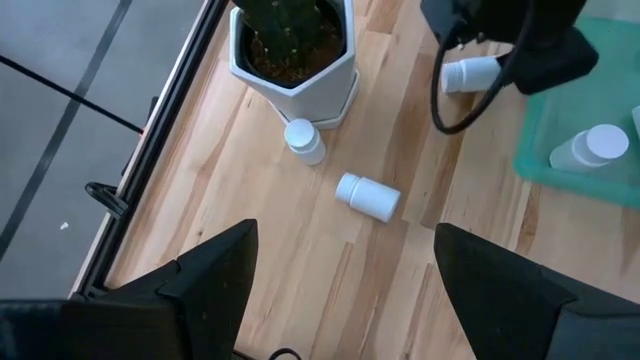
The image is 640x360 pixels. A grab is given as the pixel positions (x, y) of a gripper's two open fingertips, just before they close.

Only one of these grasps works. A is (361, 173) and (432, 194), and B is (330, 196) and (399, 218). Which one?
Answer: B

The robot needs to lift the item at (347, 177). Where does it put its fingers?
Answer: [[357, 220], [377, 177]]

